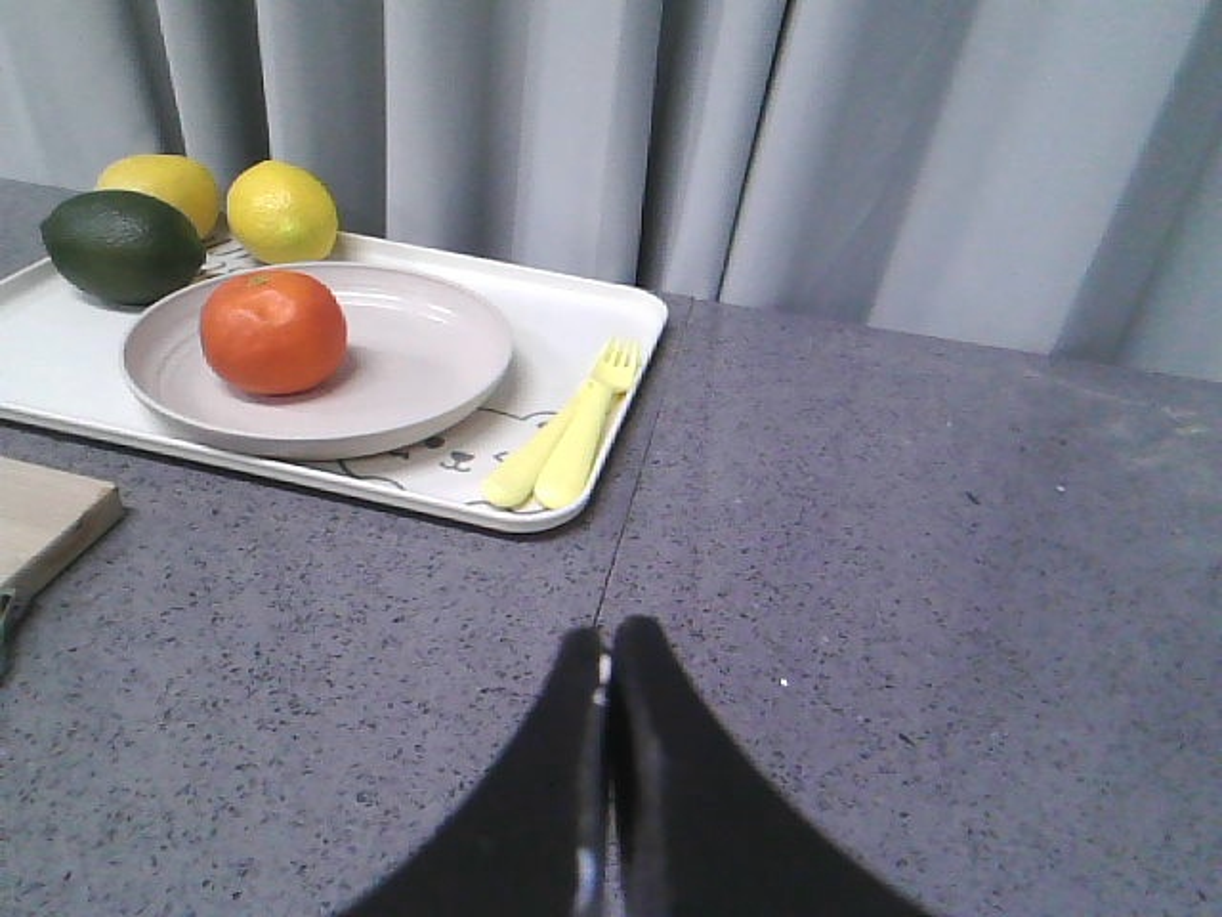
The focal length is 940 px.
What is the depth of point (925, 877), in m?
0.303
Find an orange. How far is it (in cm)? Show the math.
Location: (273, 329)
Edge pixels: (273, 270), (273, 394)
Size in pixels = 394 − 270 = 124 px
True size ≈ 6.4 cm
Distance from the camera = focal length × true size / size in pixels = 940 × 6.4 / 124 = 48.5 cm
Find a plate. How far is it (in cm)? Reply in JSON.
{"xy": [430, 348], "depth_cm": 55.7}
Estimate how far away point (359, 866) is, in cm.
28.7
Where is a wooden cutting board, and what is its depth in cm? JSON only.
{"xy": [52, 511], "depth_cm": 38.7}
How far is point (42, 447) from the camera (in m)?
0.450
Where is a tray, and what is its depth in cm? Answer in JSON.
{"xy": [62, 367], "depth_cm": 50.6}
